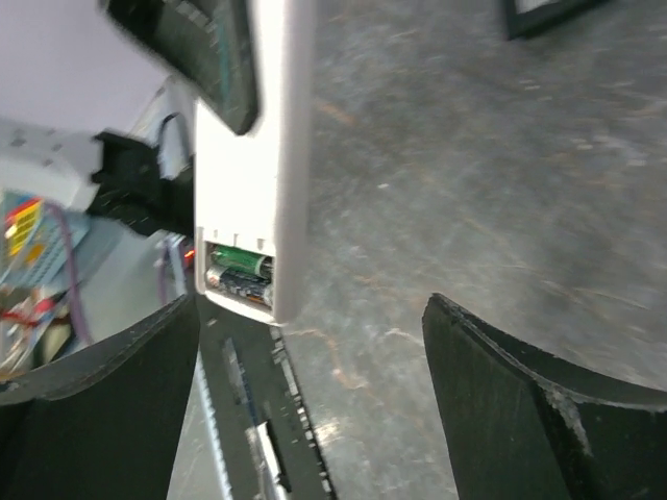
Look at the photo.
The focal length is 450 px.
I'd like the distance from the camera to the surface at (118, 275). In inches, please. 26.5 inches
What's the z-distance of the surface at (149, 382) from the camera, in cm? 10.1 centimetres
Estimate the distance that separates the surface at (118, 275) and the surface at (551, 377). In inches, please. 27.5 inches
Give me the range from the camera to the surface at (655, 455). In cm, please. 5.4 centimetres
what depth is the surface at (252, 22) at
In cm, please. 15.2 centimetres
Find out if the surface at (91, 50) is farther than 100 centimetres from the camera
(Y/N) N
